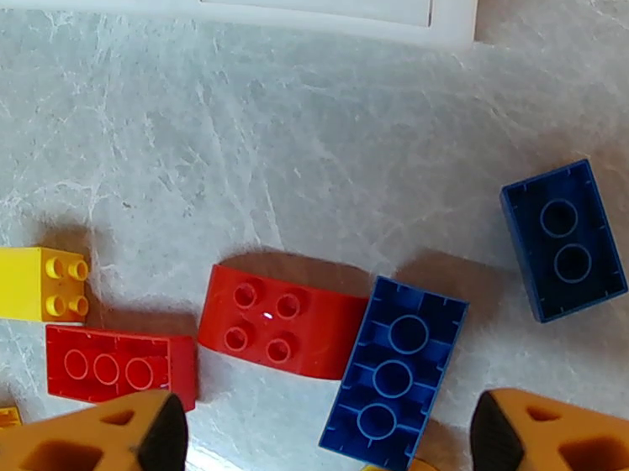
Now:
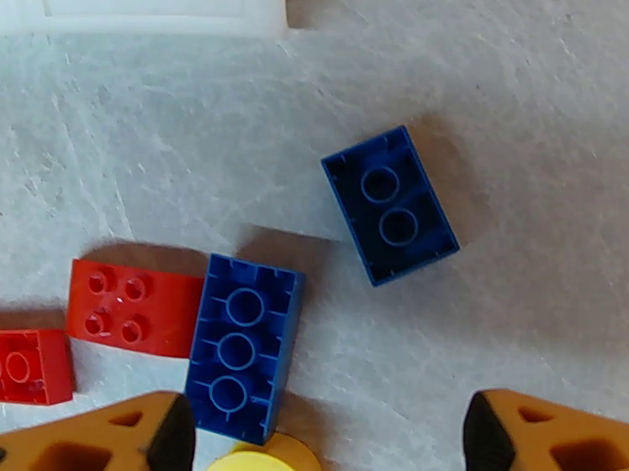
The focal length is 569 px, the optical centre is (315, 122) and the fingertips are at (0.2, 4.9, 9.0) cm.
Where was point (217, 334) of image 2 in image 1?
[374, 360]
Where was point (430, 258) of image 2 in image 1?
[600, 297]
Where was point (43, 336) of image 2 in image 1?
[173, 344]
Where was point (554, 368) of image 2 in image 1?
out of view
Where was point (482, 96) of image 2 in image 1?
out of view
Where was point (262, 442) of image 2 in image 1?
out of view
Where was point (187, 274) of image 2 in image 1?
[344, 294]
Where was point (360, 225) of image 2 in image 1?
[535, 258]
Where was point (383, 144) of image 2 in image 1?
[566, 177]
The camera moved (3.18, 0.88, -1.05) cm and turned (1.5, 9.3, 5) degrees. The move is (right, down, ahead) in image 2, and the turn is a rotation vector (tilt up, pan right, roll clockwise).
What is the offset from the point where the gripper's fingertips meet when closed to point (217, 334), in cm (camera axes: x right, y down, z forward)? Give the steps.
Match in image 1: (374, 360)
Lens distortion: too large to triangulate
Depth by eye ~ 19.0 cm
Right of the camera ~ -3.5 cm
Down from the camera ~ 7.6 cm
Offset = (right, down, depth) - fingertips = (-3.5, 7.6, 19.0) - (0.2, 4.9, 9.0) = (-3.7, 2.7, 10.0) cm
Is that point where the fingertips would close? no
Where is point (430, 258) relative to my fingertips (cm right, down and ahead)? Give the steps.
Match in image 1: (600, 297)
Lens distortion: too large to triangulate
Depth by eye ~ 18.0 cm
Right of the camera ~ 3.8 cm
Down from the camera ~ 4.5 cm
Offset = (right, down, depth) - fingertips = (3.8, 4.5, 18.0) - (0.2, 4.9, 9.0) = (3.6, -0.4, 9.0) cm
Is that point where the fingertips would close? no
